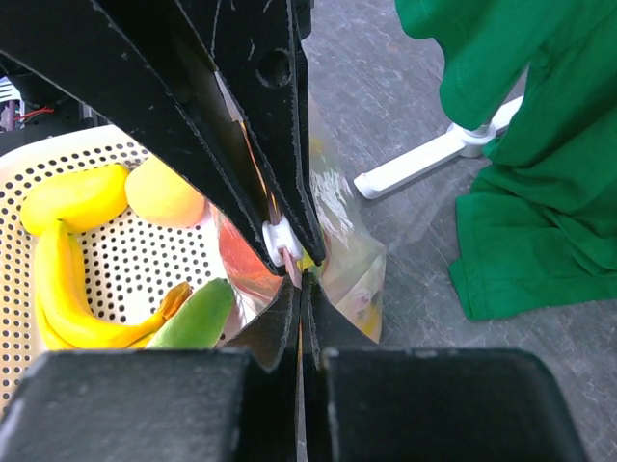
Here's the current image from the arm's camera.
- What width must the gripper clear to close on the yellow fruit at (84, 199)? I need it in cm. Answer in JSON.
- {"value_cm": 6.4}
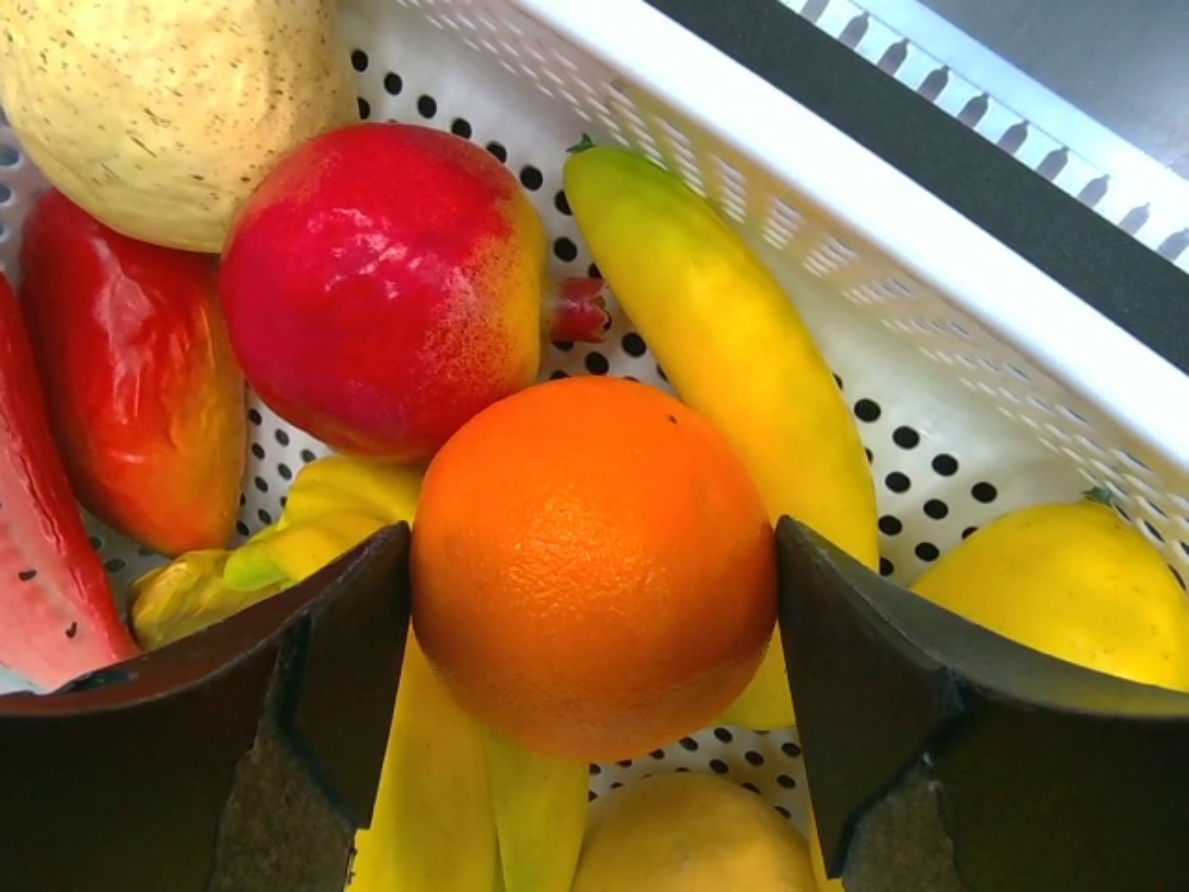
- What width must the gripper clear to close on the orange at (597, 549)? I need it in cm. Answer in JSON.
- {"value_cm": 6.5}
